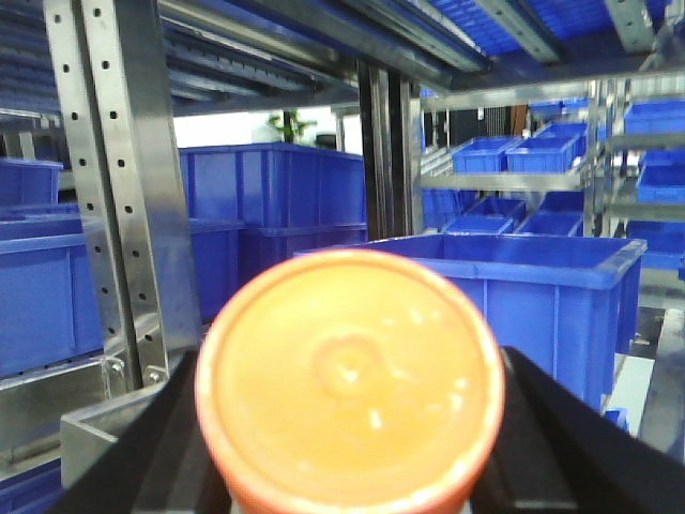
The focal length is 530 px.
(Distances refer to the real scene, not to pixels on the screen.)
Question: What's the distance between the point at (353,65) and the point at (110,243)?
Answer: Around 25.1 inches.

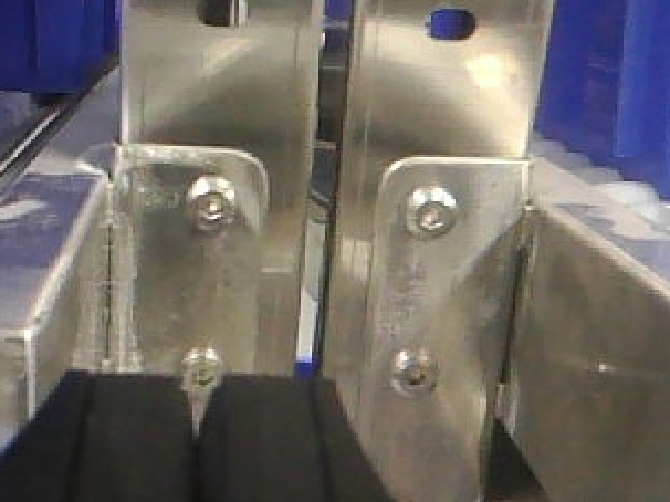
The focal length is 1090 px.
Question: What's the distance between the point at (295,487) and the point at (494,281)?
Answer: Around 7.7 inches.

